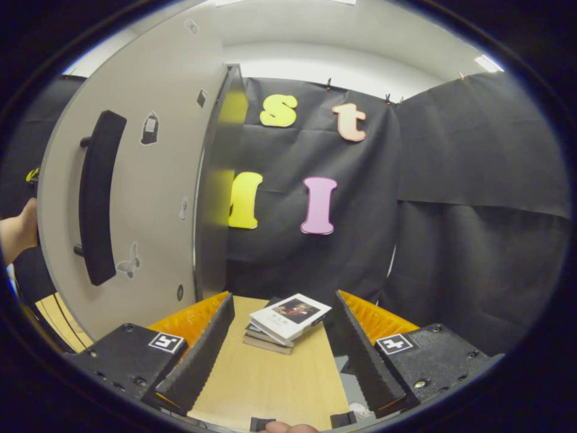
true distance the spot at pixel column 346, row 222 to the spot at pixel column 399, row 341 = 87.3cm
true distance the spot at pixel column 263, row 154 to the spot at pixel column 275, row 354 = 91.5cm
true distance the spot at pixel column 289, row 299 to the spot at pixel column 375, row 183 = 71.8cm
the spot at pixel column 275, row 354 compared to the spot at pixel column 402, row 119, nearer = The spot at pixel column 275, row 354
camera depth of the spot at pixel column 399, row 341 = 6.4cm
